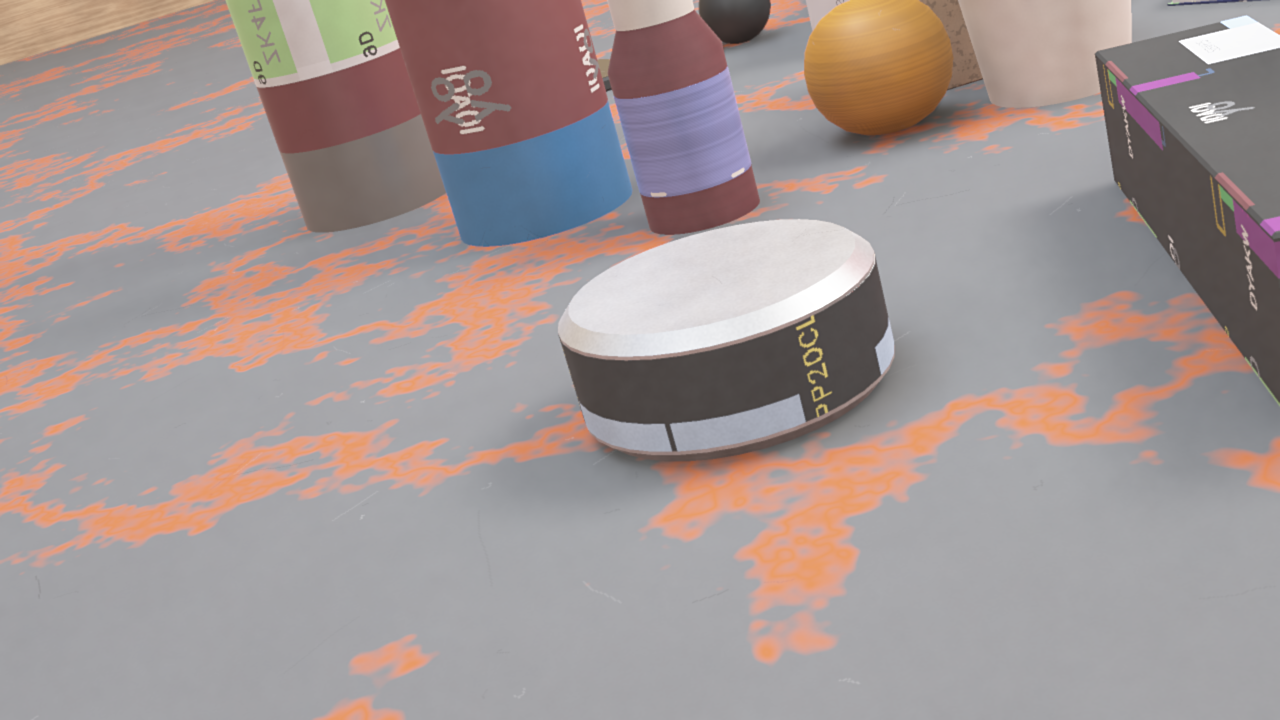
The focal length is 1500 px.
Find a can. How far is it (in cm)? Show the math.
Position in the image: (728, 340)
Opposite edges: (572, 380), (884, 302)
Size in the image = √((884 - 572)² + (380 - 302)²) = 322 px
Actual size ≈ 8.1 cm
Distance = focal length × actual size / size in the image = 1500 × 8.1 / 322 = 37.7 cm
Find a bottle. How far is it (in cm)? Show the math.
Position in the image: (679, 117)
Opposite edges: (621, 123), (734, 95)
Size in the image = √((734 - 621)² + (123 - 95)²) = 116 px
Actual size ≈ 4.3 cm
Distance = focal length × actual size / size in the image = 1500 × 4.3 / 116 = 55.6 cm
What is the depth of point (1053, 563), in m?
0.288
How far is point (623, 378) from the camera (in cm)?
36.7
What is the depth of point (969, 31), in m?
0.606
